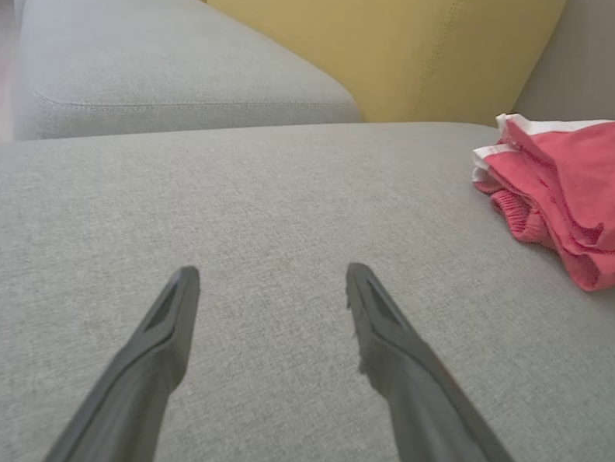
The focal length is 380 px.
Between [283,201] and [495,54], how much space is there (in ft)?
2.076

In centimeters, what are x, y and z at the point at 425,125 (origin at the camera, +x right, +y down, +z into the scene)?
(15.5, -14.0, 52.6)

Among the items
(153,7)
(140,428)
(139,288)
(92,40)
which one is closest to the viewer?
(140,428)

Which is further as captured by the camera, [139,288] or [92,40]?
[92,40]

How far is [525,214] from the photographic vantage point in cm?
30.9

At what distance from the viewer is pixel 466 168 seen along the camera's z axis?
40.7 cm

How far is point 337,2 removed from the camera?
0.815 m

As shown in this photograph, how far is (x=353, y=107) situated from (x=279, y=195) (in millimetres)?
511

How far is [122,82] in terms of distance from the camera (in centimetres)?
51.8

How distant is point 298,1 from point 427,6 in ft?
1.324

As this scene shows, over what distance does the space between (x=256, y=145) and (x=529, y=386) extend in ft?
0.898

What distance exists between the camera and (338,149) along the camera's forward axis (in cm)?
37.7

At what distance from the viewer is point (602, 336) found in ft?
0.799

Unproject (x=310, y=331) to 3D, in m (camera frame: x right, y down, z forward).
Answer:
(0.001, 0.049, 0.186)

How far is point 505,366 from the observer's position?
0.202 metres

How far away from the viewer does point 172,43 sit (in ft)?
2.163

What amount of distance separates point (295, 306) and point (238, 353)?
41 millimetres

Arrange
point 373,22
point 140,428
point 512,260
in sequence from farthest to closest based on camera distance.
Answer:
point 373,22, point 512,260, point 140,428

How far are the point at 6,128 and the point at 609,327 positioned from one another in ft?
4.513

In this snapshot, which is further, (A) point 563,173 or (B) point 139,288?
(A) point 563,173

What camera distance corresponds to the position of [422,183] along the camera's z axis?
346mm

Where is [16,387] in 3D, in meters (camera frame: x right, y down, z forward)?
(-0.111, 0.060, 0.131)

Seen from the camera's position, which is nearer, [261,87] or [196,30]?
[261,87]
